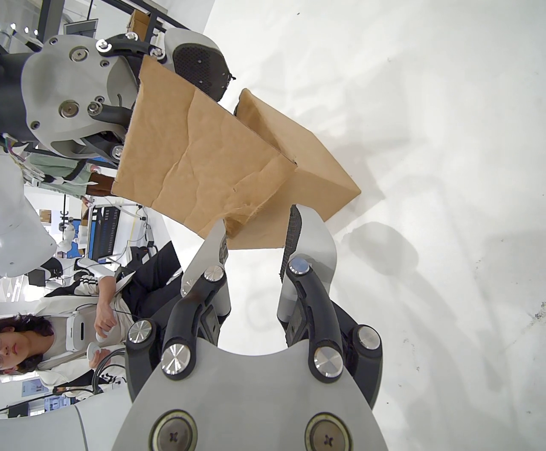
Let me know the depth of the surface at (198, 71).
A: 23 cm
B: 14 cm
B
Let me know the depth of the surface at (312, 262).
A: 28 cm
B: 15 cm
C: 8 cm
C
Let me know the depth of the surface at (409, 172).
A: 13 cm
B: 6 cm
A
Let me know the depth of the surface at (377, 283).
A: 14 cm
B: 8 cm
A
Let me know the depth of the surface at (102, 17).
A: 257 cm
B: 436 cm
A
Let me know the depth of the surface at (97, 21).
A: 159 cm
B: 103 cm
A
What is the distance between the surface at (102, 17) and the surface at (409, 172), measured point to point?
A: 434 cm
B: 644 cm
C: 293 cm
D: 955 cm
A
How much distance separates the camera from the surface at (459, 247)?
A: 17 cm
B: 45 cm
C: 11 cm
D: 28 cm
C
